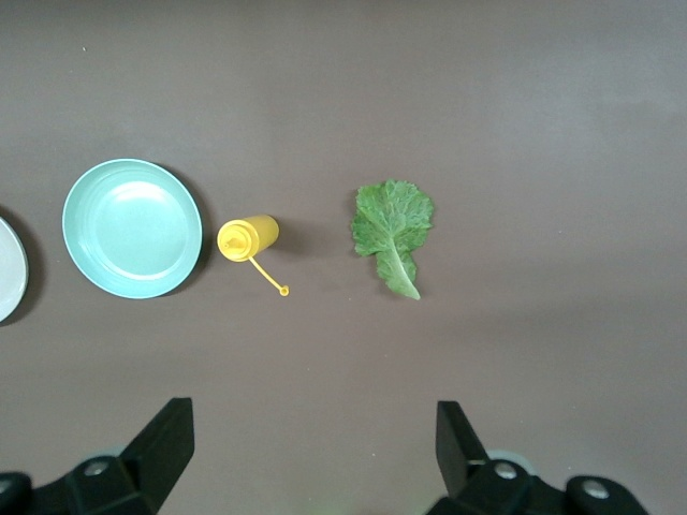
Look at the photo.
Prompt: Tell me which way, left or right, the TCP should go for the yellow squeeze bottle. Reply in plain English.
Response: Should be left.

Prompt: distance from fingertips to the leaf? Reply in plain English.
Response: That's about 44.3 centimeters.

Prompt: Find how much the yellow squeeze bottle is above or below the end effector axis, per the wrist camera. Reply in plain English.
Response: Should be 4.8 centimeters up.

